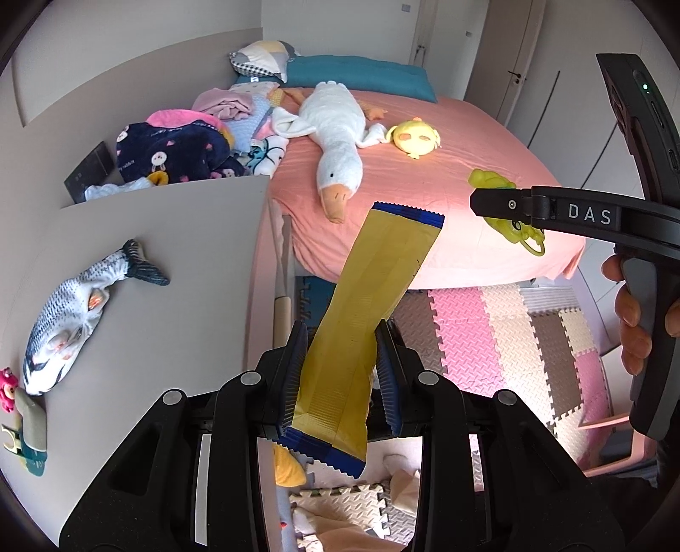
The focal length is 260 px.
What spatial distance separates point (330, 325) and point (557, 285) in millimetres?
1819

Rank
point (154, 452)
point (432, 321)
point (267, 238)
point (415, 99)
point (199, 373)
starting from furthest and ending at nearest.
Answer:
1. point (415, 99)
2. point (432, 321)
3. point (267, 238)
4. point (199, 373)
5. point (154, 452)

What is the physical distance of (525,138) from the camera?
5.936 feet

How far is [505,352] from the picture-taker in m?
0.979

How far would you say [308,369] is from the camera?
0.337 ft

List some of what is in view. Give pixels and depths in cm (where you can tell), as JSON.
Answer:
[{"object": "foam floor mats", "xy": [502, 340], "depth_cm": 101.6}, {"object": "pale worktop", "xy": [170, 263], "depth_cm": 24.6}, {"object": "plush fish", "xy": [77, 314]}, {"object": "yellow wrapper", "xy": [366, 306], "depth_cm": 12.0}]

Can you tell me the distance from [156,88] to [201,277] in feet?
2.771

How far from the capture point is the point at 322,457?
80 mm

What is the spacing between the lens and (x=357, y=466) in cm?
7.8

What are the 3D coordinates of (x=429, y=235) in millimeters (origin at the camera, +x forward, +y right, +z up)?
(141, 49, 20)

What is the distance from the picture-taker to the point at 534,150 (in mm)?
1749

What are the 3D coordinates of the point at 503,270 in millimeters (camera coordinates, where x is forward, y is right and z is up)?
(1048, 748, 4)

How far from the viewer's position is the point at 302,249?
85.2cm

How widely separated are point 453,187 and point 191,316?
928 millimetres

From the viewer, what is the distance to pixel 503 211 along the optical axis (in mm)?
131

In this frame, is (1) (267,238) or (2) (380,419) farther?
(2) (380,419)

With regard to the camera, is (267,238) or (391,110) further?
(391,110)

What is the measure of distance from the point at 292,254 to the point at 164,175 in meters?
0.483
